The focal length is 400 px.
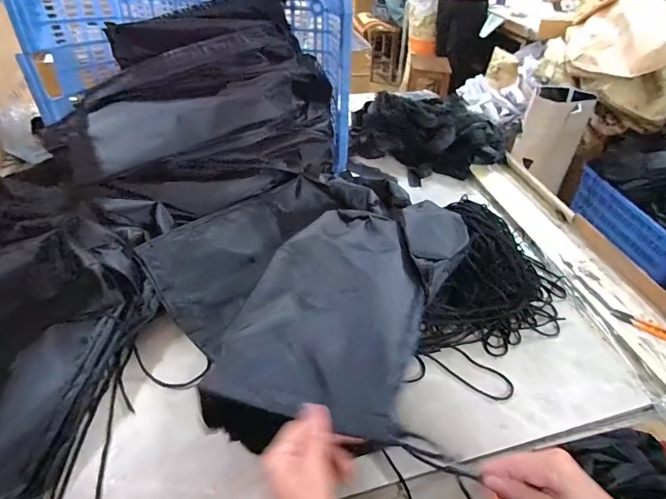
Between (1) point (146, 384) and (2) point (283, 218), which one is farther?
(2) point (283, 218)

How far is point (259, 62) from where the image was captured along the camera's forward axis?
0.780 metres

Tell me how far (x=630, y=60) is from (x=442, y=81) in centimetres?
109.1

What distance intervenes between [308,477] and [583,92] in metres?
1.974

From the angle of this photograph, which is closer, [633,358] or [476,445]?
[476,445]

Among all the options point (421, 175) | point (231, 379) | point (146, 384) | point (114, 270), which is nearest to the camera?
point (231, 379)

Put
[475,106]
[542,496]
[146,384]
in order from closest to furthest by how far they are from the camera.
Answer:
[542,496]
[146,384]
[475,106]

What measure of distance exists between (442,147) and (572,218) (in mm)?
342

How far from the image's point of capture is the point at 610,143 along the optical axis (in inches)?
69.55

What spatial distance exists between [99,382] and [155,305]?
0.406ft

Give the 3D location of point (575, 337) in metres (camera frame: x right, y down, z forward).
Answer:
(0.386, 0.141, 0.601)

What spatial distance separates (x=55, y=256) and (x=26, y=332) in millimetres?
121

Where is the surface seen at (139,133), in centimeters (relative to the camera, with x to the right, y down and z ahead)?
(-35.0, -21.2, 77.2)

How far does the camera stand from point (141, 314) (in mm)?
596

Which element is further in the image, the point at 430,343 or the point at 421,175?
the point at 421,175

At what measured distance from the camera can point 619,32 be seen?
61.85 inches

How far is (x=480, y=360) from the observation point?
1.874 ft

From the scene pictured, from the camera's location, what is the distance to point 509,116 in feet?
6.163

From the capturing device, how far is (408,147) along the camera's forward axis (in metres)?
0.983

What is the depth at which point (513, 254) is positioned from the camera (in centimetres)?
65.4

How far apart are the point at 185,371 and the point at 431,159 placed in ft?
2.363

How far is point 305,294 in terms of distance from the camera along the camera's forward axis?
547 mm

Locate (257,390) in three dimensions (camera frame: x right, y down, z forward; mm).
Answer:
(-73, 140, 401)
